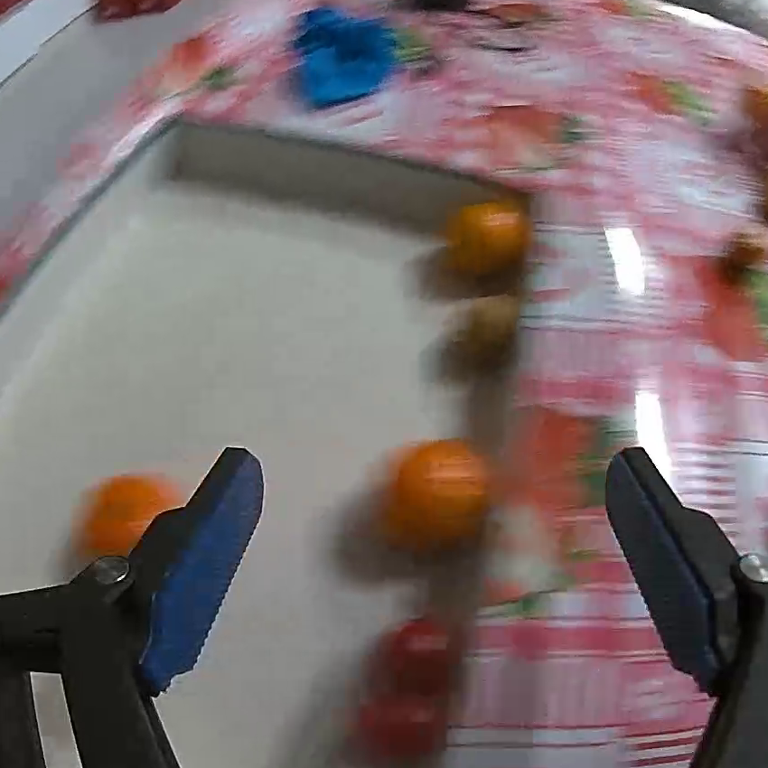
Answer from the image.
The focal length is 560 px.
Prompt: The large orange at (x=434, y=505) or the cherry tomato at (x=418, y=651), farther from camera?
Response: The large orange.

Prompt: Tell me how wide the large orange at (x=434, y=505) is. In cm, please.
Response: Roughly 3.2 cm.

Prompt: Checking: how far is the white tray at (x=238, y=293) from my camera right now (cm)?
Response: Roughly 23.7 cm.

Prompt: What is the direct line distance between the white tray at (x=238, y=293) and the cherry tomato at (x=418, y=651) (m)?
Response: Roughly 0.166 m.

